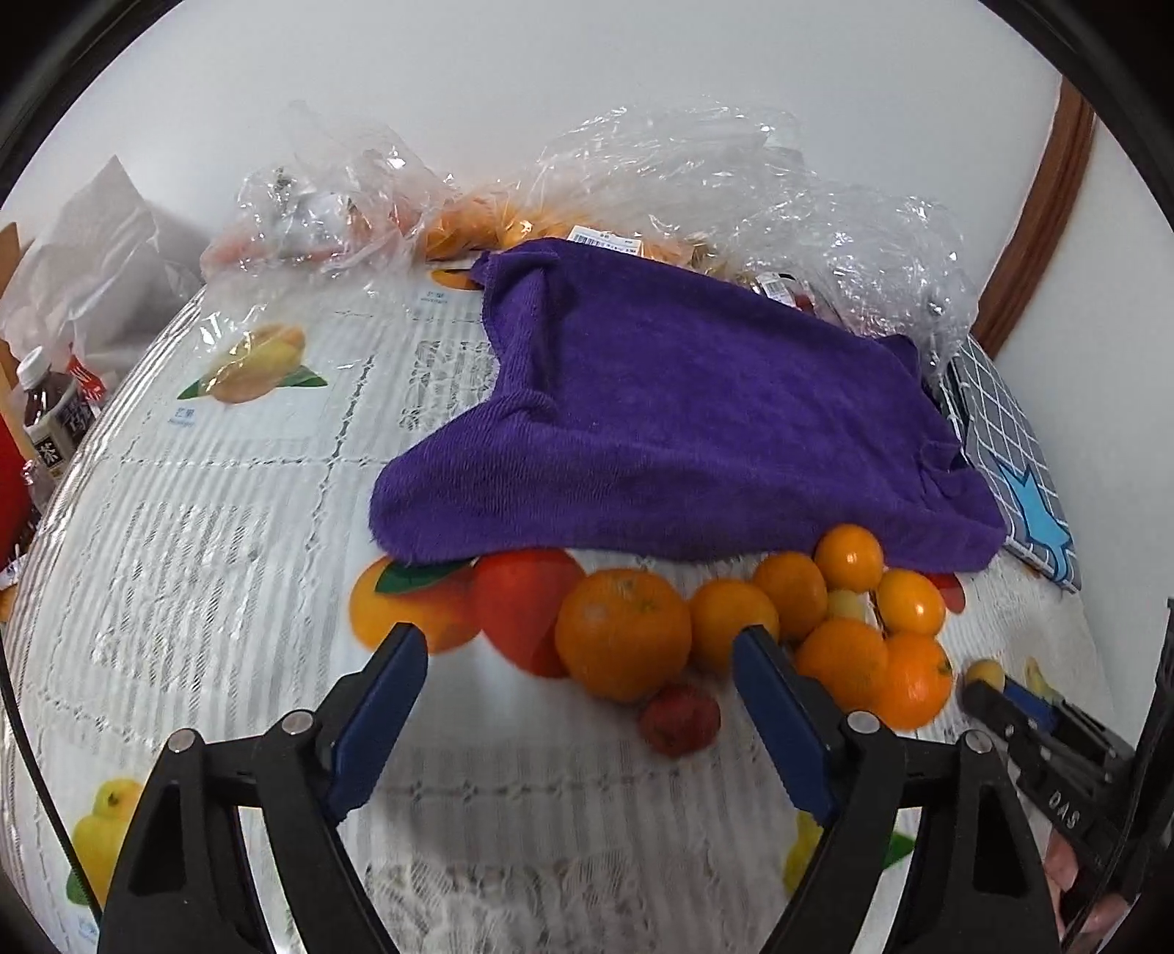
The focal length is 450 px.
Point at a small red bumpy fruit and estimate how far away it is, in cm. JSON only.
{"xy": [682, 717], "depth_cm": 11.9}
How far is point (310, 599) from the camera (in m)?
0.129
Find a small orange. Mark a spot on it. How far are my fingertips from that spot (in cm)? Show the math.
Where the fingertips would meet: at (579, 626), depth ≈ 13.1 cm
Small orange: at (621, 627), depth ≈ 12.2 cm
Forward = object depth - fingertip depth = 12.2 - 13.1 = -0.9 cm
Right of the fingertips ≈ 1.2 cm
Down from the fingertips ≈ -0.2 cm
Total distance = √(forward² + right² + down²) = √((-0.9)² + 1.2² + (-0.2)²) = 1.5 cm
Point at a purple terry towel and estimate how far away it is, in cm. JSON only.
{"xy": [670, 412], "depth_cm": 22.6}
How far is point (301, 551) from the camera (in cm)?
13.8
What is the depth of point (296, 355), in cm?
19.7
